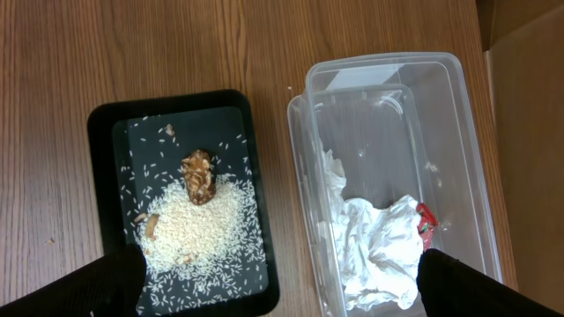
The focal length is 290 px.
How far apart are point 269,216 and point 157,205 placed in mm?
143

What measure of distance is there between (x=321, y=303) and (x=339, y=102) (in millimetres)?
280

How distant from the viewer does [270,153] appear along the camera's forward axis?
0.393 meters

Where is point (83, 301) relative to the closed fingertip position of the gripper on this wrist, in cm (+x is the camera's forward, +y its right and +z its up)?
(-2.9, -4.6, 0.0)

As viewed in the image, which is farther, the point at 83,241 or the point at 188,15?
the point at 188,15

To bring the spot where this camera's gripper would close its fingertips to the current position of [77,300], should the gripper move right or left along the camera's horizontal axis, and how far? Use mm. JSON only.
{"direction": "left", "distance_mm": 46}

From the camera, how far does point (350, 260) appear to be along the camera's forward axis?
35.9cm

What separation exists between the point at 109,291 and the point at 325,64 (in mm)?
279

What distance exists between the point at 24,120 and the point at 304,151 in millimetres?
351

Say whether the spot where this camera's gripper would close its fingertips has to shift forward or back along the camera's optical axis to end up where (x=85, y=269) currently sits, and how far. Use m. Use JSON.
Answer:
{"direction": "back", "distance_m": 0.023}

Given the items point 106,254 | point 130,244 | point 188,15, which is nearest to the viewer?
point 106,254

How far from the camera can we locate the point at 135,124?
1.188 feet

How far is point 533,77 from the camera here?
1.369ft

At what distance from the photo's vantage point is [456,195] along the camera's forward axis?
0.362 m

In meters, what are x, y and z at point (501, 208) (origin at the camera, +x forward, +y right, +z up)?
(0.445, 0.344, -0.077)

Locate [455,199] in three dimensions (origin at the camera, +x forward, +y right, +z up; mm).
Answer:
(367, 222, -52)

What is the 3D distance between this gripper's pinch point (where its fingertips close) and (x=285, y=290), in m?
0.319

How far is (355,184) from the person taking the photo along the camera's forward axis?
0.405m

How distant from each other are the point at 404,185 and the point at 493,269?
0.144 m

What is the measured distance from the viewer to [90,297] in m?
0.069

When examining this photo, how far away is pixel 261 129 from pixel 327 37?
0.560 feet

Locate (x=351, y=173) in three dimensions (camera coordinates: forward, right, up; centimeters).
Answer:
(40.5, 9.6, -1.9)

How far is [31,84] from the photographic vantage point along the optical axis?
1.154 feet

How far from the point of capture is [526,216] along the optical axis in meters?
0.426

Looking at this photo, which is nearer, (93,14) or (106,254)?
(106,254)

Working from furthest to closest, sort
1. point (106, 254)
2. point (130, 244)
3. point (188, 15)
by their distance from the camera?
1. point (188, 15)
2. point (130, 244)
3. point (106, 254)
